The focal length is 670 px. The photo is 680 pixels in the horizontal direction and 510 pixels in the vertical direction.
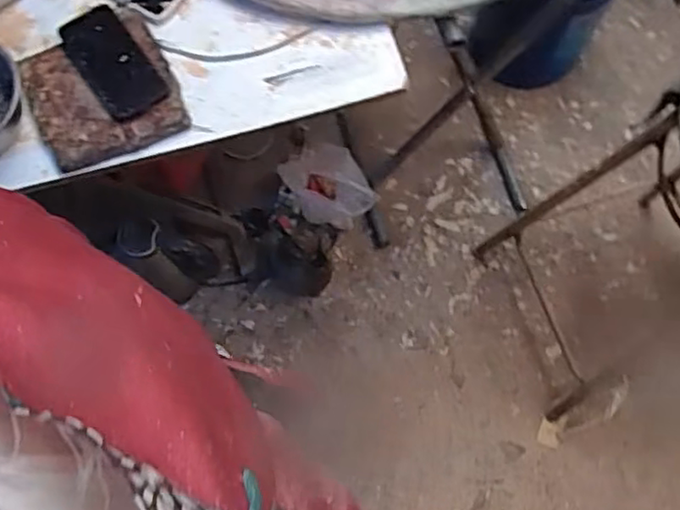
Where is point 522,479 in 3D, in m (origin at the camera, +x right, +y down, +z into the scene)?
(0.367, 0.454, 1.324)

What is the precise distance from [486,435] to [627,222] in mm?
582

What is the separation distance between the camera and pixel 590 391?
4.336 feet

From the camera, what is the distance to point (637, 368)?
1.41m

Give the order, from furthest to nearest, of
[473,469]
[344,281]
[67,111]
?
[344,281] → [473,469] → [67,111]

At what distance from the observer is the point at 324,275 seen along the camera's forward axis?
145.1 centimetres

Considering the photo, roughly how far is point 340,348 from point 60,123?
31.25 inches

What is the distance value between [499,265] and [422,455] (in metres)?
0.45

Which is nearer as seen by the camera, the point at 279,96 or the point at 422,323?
the point at 279,96

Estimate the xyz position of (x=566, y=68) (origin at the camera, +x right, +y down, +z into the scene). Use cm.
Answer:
(54.0, -44.1, 167.8)

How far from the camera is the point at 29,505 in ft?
0.65

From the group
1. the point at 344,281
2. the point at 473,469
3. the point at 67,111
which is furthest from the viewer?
the point at 344,281

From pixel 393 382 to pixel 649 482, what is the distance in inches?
21.08

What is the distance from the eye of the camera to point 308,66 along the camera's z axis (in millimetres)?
861

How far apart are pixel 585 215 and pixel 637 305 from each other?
0.23 m

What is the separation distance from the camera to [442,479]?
1314 mm

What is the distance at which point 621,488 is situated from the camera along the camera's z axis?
1309mm

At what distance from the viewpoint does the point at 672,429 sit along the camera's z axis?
4.354 ft

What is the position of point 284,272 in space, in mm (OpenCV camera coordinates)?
(-123, 41, 1449)

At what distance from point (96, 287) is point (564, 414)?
1.26 metres

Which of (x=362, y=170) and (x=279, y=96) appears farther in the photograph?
(x=362, y=170)

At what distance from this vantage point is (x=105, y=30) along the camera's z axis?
865 mm

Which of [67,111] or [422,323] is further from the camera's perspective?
[422,323]
